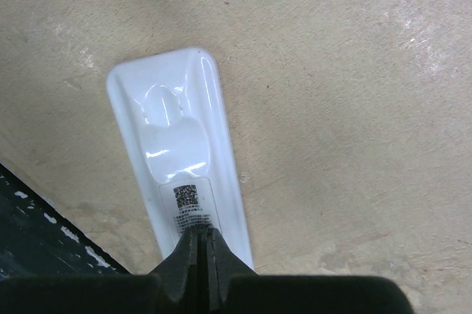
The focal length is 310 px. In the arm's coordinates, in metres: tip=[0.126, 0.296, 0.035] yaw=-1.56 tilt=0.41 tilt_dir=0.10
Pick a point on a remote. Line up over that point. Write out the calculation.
Remote: at (177, 149)
Spot straight below the gripper: (205, 202)
Error right in the image ≈ -0.012 m
Error up in the image ≈ 0.038 m
Image right, in the arm's axes = (cos(yaw), sin(yaw)) = (cos(-1.56), sin(-1.56)) = (0.011, -1.000)
Image up, in the arm's axes = (-sin(yaw), cos(yaw)) = (1.000, 0.011)
Move = error right × image right + error up × image up = -0.012 × (0.011, -1.000) + 0.038 × (1.000, 0.011) = (0.038, 0.012) m
New position = tip + move = (0.126, 0.296) + (0.038, 0.012) = (0.164, 0.308) m
Length of the move = √(0.038² + 0.012²) = 0.040 m
Already lined up (within 0.02 m)? 0.040 ≥ 0.02, so no
